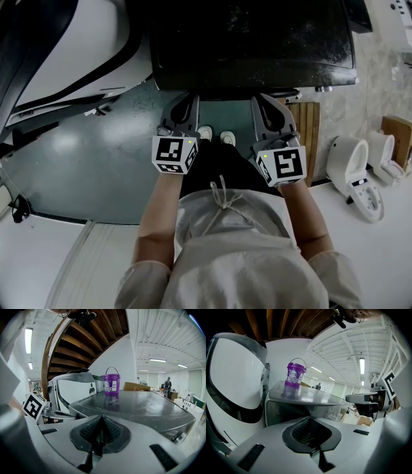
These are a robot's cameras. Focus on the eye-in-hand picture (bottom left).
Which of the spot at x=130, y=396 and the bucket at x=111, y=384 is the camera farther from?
Of the spot at x=130, y=396 and the bucket at x=111, y=384, the one with the larger depth is the bucket at x=111, y=384.

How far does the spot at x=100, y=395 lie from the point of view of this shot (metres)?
Along the camera's viewing axis, the spot at x=100, y=395 is 0.412 metres out.

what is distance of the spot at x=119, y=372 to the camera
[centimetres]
The camera is separated from the spot at x=119, y=372 by 137.4 centimetres.

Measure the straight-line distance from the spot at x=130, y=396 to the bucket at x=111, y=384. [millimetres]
The distance from the spot at x=130, y=396 to the bucket at x=111, y=384 is 179 millimetres.

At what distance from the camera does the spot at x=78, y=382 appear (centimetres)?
From where the picture was taken, the spot at x=78, y=382 is about 45.5 centimetres away.

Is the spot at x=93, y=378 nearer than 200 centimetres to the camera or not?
Yes

